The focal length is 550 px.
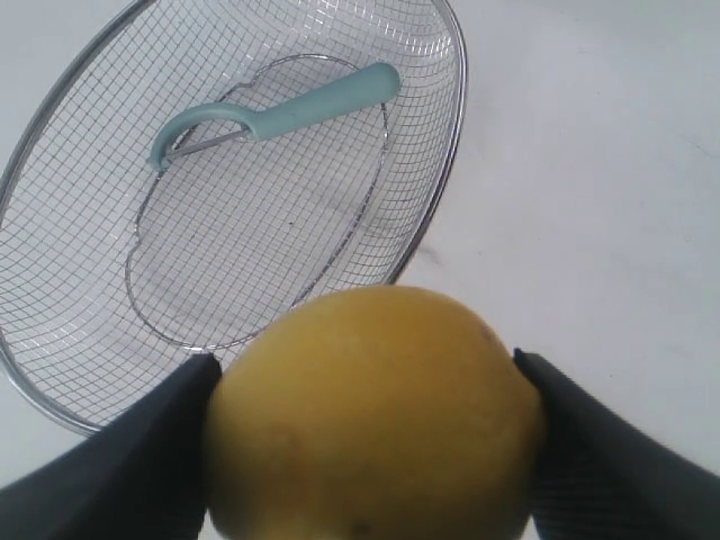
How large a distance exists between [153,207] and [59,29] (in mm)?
167

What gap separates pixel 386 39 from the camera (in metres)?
0.348

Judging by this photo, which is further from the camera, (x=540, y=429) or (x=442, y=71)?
(x=442, y=71)

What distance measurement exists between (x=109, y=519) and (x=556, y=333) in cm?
28.7

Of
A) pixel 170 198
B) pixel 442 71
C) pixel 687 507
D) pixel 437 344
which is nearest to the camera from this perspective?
pixel 687 507

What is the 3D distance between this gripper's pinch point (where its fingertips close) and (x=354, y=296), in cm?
2.7

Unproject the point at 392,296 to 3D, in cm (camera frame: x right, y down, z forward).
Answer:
(0.6, 1.0, 10.4)

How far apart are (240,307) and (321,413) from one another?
0.828 feet

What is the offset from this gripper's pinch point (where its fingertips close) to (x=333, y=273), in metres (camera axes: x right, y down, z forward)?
(-0.017, -0.015, 0.213)

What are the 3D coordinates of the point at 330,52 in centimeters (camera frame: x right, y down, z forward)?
(-1.9, -12.9, 37.2)

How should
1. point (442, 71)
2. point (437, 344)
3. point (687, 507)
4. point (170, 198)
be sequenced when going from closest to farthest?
point (687, 507)
point (437, 344)
point (442, 71)
point (170, 198)

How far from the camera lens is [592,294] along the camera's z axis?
12.77 inches

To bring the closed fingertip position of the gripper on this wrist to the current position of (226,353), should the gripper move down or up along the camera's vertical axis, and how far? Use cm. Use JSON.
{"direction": "down", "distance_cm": 3.1}

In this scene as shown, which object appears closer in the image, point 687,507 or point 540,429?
point 687,507

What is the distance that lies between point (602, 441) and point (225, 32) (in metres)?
0.341

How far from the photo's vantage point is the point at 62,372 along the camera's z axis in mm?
281

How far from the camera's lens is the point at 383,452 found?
8.1 centimetres

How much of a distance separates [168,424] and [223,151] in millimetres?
290

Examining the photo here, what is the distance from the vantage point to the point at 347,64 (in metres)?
0.369

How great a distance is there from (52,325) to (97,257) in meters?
0.050

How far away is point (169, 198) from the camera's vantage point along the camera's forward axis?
0.351m

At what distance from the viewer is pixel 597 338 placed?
316mm

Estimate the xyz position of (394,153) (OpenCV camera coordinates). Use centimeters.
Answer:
(2.3, -5.8, 35.0)

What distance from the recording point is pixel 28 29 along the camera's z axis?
40.7cm

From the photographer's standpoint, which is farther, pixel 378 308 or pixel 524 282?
pixel 524 282

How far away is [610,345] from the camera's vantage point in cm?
31.5

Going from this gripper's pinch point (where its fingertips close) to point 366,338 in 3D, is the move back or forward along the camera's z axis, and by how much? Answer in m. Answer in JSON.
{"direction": "back", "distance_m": 0.027}
